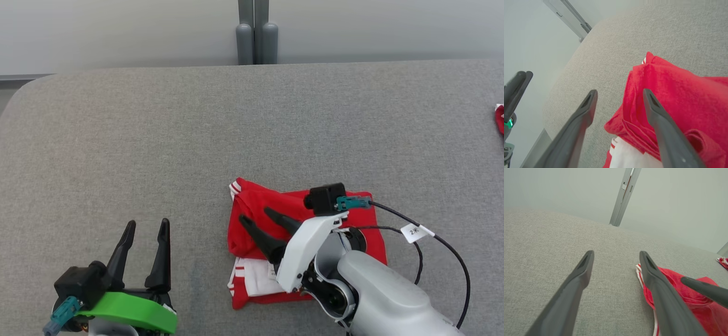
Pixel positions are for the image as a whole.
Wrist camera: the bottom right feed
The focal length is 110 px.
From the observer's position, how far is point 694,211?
75.8cm

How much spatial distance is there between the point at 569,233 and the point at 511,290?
182mm

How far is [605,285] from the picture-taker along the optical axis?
0.707 ft

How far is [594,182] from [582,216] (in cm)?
21.4

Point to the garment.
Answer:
[687,291]

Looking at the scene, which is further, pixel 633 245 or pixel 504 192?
pixel 504 192

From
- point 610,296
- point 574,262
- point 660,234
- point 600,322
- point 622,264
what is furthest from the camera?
point 660,234

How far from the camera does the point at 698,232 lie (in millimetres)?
867

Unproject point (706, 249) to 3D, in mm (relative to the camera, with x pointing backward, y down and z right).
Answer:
(-974, -25, 780)

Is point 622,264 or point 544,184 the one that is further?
point 544,184

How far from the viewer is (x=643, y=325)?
186 millimetres

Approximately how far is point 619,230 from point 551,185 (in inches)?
19.53

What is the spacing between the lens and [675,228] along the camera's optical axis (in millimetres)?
830

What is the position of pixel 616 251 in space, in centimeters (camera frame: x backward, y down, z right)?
(-30.5, -0.3, 0.3)

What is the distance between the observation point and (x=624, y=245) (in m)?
0.338

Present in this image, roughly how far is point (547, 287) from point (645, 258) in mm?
167

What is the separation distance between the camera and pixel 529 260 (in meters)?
0.206

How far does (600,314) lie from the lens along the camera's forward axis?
17.7 centimetres
